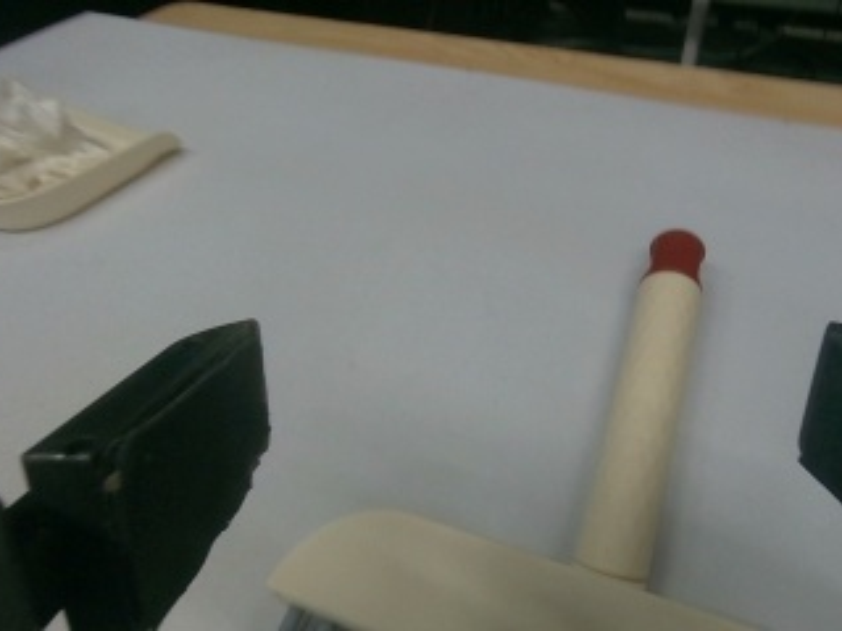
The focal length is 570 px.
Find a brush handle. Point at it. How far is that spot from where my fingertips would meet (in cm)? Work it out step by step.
Where the fingertips would meet: pixel (520, 348), depth ≈ 11.2 cm
Brush handle: pixel (624, 503), depth ≈ 16.5 cm
Ahead = object depth − fingertip depth = 16.5 − 11.2 = 5.3 cm
Right of the fingertips ≈ 3.4 cm
Down from the fingertips ≈ 4.8 cm
Total distance = √(ahead² + right² + down²) = √(5.3² + 3.4² + 4.8²) = 7.9 cm
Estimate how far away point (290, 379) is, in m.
0.215
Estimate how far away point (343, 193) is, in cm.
29.7
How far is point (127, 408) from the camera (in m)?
0.062
